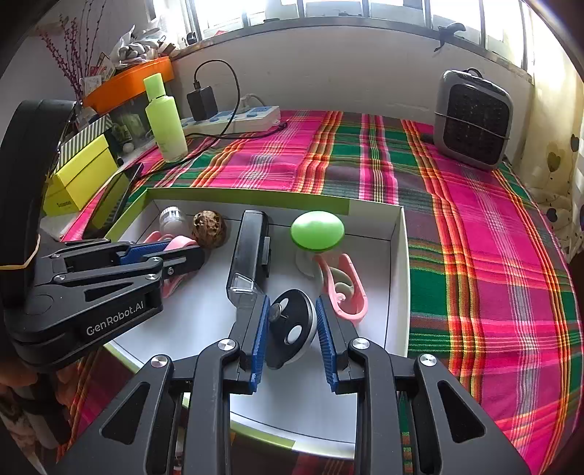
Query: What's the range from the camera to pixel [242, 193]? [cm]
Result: 17.0 centimeters
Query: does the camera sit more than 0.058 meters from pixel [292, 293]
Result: Yes
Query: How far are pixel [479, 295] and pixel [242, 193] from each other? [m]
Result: 0.201 meters
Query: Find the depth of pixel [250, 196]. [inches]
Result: 6.7 inches
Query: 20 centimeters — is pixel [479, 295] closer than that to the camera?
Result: Yes
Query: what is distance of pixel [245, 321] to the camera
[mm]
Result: 92 millimeters
